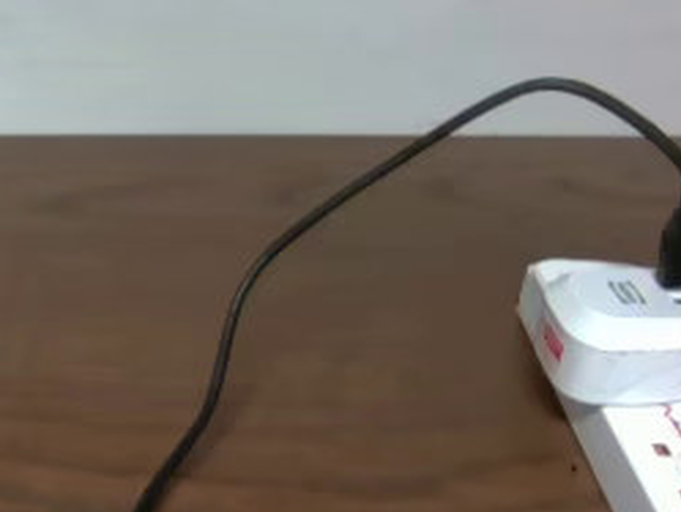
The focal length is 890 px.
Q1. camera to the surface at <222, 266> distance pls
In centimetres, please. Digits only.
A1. 46.1

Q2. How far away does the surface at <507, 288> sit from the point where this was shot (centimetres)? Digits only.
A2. 46.0

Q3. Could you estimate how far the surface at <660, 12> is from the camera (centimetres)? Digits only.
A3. 60.0

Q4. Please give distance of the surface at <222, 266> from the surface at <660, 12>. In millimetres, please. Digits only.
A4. 320

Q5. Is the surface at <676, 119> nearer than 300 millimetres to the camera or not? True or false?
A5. False

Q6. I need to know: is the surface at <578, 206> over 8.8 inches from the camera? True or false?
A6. True

